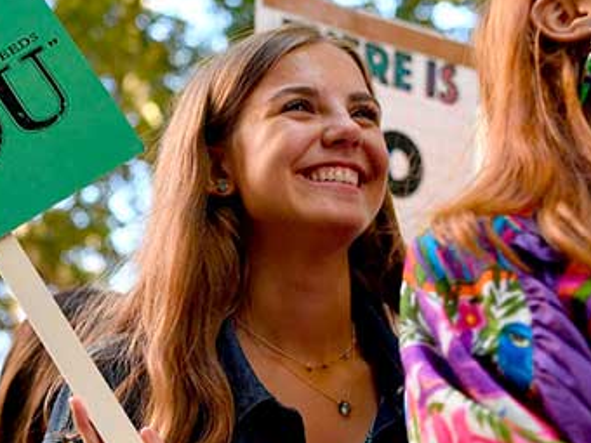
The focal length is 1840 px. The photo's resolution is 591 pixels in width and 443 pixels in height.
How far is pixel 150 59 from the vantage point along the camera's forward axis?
10.2 metres

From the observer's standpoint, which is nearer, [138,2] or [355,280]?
[355,280]

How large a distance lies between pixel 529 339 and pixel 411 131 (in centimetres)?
308

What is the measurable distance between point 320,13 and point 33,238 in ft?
17.4

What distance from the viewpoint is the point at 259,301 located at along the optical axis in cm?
330

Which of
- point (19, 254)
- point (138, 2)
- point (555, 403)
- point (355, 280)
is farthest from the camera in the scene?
point (138, 2)

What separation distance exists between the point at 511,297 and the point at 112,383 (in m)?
1.18

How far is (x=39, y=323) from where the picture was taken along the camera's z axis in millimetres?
2770

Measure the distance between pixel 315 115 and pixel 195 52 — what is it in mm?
6868

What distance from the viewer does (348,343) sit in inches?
130

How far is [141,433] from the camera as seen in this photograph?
2.65 m

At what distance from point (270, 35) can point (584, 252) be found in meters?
1.48

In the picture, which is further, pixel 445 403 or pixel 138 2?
pixel 138 2

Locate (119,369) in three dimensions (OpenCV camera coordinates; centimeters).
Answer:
(-31, 26, 318)

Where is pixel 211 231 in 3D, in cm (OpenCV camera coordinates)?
(-15, 2, 337)

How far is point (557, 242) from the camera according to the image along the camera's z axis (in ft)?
7.21

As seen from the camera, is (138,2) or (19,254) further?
(138,2)

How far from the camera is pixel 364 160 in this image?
3343 mm

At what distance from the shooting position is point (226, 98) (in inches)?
137

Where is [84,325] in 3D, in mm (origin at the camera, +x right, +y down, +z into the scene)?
(-409, 202, 3554)

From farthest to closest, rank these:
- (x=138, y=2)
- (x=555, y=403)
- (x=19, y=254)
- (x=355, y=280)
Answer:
(x=138, y=2) → (x=355, y=280) → (x=19, y=254) → (x=555, y=403)

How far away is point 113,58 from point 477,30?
7.50 m

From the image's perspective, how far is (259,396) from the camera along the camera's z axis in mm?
3006
